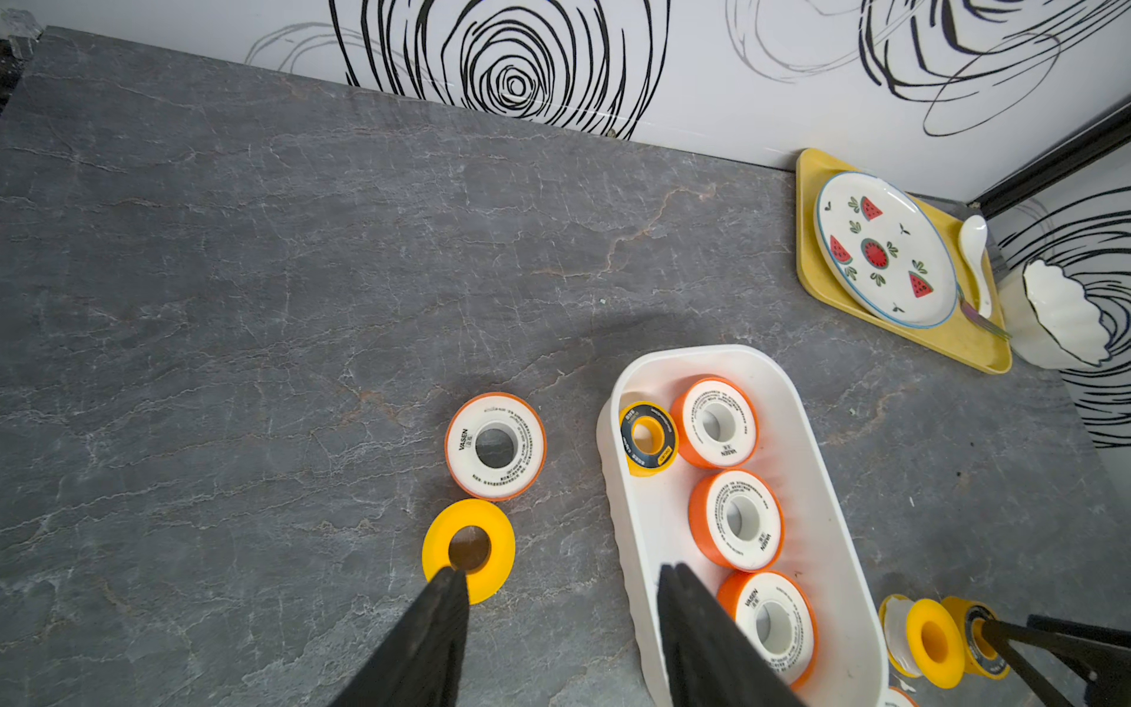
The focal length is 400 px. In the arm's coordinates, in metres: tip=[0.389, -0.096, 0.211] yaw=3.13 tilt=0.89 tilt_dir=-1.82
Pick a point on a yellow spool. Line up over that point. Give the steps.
Yellow spool: pixel (469, 514)
Going straight down, the gripper lands at: (482, 549)
Error right in the image ~ -0.011 m
Error up in the image ~ 0.021 m
Image right, in the arm's axes = (cos(yaw), sin(yaw)) = (cos(3.13), sin(3.13)) = (-1.000, 0.012)
Image up, in the arm's axes = (-sin(yaw), cos(yaw)) = (-0.012, -1.000)
Move = error right * image right + error up * image up = -0.011 * (-1.000, 0.012) + 0.021 * (-0.012, -1.000) = (0.011, -0.021) m
Target = tip + move = (0.389, -0.096) + (0.011, -0.021) = (0.400, -0.117) m
Distance to move = sqrt(0.011**2 + (-0.021)**2) = 0.024 m
Lined up already (within 0.02 m)? 0.024 >= 0.02, so no
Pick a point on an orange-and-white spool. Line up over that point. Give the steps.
Orange-and-white spool: pixel (713, 410)
Going straight down, the gripper lands at: (482, 549)
Error right in the image ~ 0.191 m
Error up in the image ~ 0.100 m
Image right, in the arm's axes = (cos(yaw), sin(yaw)) = (cos(3.13), sin(3.13)) = (-1.000, 0.012)
Image up, in the arm's axes = (-sin(yaw), cos(yaw)) = (-0.012, -1.000)
Move = error right * image right + error up * image up = 0.191 * (-1.000, 0.012) + 0.100 * (-0.012, -1.000) = (-0.192, -0.098) m
Target = tip + move = (0.389, -0.096) + (-0.192, -0.098) = (0.197, -0.194) m
Distance to move = sqrt((-0.192)**2 + (-0.098)**2) = 0.216 m
Lined up already (within 0.02 m)? 0.216 >= 0.02, so no
